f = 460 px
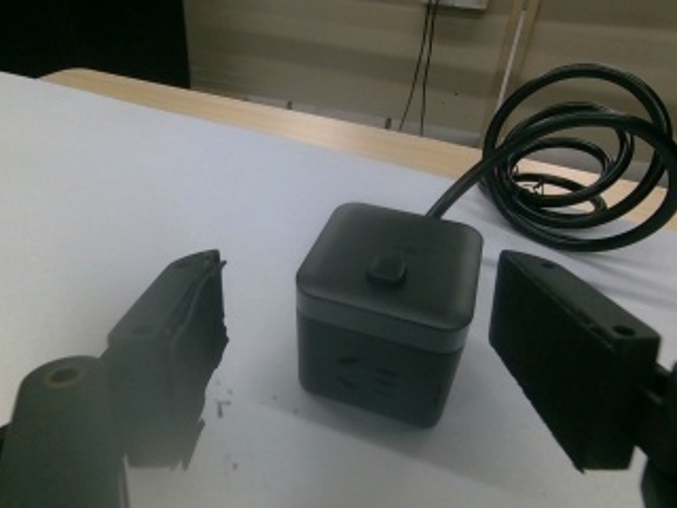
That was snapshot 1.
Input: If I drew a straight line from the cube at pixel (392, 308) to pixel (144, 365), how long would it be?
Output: That's roughly 8.8 centimeters.
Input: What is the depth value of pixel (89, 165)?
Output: Approximately 32.2 centimeters.
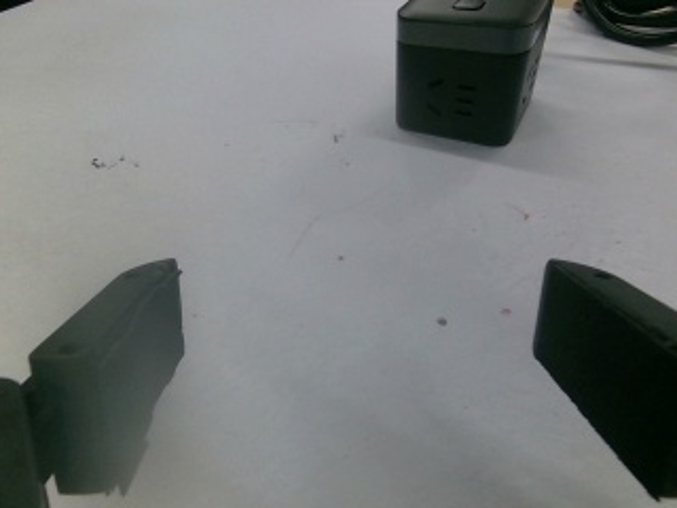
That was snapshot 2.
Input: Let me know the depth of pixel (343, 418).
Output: Depth: 13.5 centimeters.
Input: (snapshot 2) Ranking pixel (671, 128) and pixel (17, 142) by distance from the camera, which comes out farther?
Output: Pixel (17, 142) is the more distant one.
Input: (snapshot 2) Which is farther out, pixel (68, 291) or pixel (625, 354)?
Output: Pixel (68, 291) is further.
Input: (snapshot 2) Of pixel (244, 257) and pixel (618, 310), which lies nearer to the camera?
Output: Pixel (618, 310) is closer to the camera.
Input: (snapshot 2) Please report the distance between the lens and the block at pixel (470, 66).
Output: I'd say 20.2 centimeters.
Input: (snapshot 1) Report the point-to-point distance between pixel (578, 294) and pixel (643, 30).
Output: Best guess: 133.1 centimeters.
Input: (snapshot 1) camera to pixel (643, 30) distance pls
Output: 110.2 centimeters.
